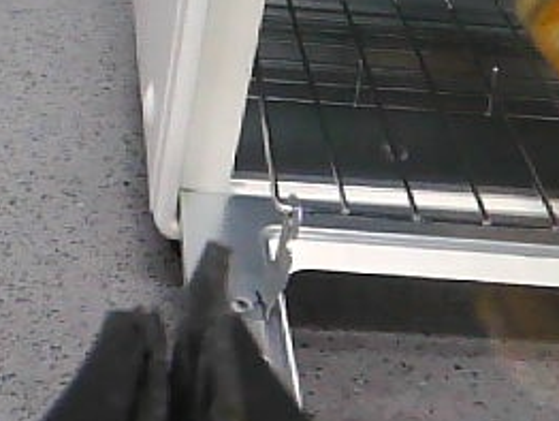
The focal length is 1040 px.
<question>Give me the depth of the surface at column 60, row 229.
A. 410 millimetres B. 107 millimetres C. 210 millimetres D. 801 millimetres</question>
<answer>A</answer>
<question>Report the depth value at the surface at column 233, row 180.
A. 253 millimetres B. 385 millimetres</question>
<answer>B</answer>
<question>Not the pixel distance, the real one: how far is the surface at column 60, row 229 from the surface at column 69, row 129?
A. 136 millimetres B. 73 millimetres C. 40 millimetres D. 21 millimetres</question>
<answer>B</answer>
